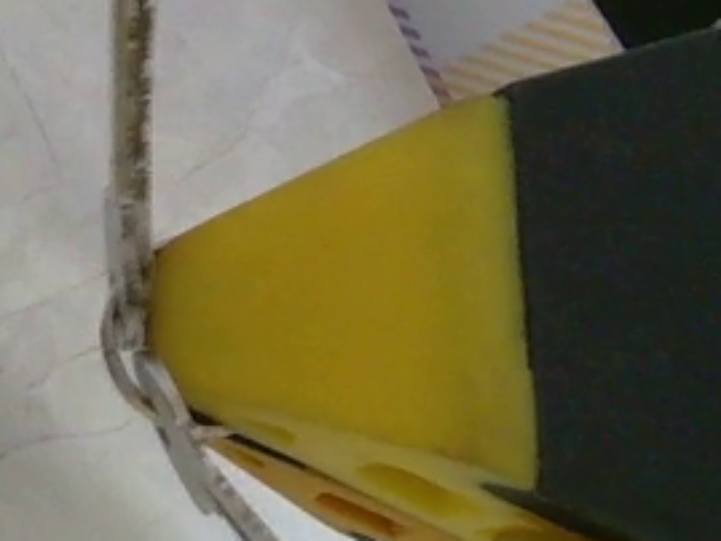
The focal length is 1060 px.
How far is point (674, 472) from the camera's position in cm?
8.8

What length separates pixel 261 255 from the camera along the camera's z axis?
0.099 m

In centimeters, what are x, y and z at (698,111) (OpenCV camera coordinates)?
(2.9, -1.4, 9.8)

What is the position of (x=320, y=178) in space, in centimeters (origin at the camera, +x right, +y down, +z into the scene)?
(-0.4, -0.9, 9.9)

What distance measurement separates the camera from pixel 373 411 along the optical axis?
3.54 inches

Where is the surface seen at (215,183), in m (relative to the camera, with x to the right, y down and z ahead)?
(-0.047, -0.028, 0.339)

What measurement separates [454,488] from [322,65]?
0.365m

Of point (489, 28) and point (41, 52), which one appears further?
point (489, 28)

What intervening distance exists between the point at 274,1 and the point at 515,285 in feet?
1.163

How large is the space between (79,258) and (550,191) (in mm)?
196

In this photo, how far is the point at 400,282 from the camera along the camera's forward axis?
9.2 centimetres

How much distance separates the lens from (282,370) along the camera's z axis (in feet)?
0.311

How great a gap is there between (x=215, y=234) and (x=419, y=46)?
0.518 meters

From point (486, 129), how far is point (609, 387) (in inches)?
0.93

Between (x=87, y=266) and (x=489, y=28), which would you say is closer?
(x=87, y=266)

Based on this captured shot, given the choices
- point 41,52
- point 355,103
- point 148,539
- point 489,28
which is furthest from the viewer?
point 489,28

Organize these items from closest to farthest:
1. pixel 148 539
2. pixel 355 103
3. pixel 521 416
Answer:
1. pixel 521 416
2. pixel 148 539
3. pixel 355 103

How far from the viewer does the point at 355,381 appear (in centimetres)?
9.1

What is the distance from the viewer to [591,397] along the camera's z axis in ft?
0.291

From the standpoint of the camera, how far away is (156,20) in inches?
13.51

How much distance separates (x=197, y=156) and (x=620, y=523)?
10.42 inches

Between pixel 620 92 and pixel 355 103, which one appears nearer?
pixel 620 92

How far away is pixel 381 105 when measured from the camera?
47.6cm
